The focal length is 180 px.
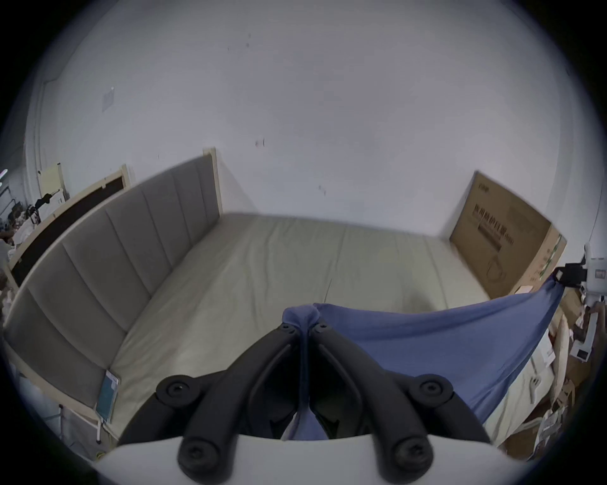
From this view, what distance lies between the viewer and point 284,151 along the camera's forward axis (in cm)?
79.1

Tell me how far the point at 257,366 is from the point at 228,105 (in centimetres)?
100.6

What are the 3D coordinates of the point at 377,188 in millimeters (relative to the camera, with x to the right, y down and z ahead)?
(378, -281, 853)

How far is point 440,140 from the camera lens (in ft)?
2.12

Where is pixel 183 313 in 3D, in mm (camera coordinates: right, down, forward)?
(-370, 215, 447)

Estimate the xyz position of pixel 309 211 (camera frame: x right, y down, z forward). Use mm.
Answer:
(33, -175, 963)

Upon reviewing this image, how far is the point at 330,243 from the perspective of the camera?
79.1 centimetres

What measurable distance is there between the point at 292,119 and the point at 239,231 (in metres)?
0.59

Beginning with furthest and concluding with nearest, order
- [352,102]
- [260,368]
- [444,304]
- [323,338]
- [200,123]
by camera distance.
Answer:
[200,123]
[352,102]
[444,304]
[323,338]
[260,368]

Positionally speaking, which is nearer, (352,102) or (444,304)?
(444,304)

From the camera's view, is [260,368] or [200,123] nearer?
[260,368]

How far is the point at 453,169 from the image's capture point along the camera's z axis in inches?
28.04

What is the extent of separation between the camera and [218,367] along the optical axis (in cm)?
34.2

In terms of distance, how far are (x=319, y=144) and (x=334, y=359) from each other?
0.87m

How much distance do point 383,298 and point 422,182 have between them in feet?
2.21

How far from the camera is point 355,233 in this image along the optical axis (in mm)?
880

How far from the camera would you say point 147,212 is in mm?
434

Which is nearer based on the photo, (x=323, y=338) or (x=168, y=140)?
(x=323, y=338)

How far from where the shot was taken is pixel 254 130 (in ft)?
2.42

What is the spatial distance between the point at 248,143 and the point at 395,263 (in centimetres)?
89.2

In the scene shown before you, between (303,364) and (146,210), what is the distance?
631 millimetres

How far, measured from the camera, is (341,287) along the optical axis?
1.940 ft

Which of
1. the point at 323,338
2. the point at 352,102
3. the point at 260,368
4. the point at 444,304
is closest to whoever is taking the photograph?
the point at 260,368
